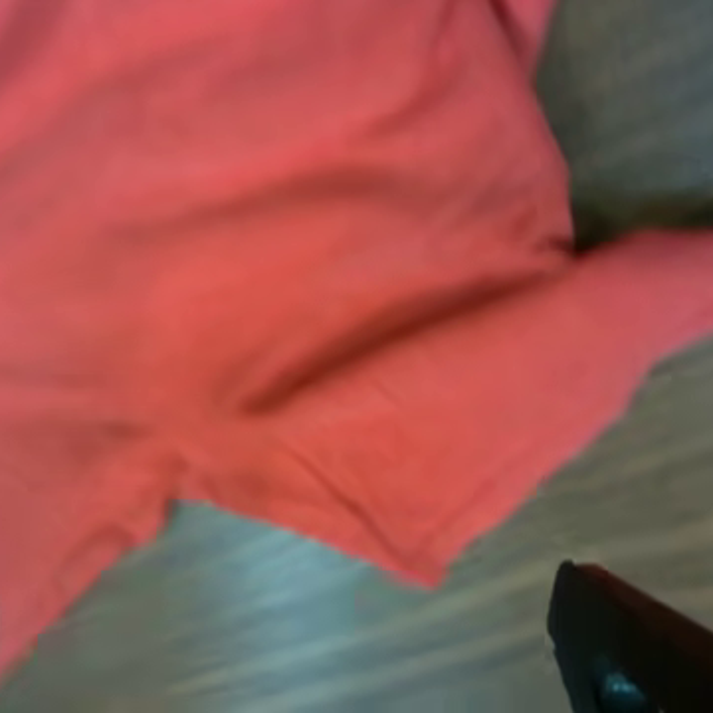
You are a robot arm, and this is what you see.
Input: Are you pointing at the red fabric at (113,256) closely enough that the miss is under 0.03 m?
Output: No
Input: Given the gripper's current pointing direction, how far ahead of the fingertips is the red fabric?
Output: Approximately 0.157 m
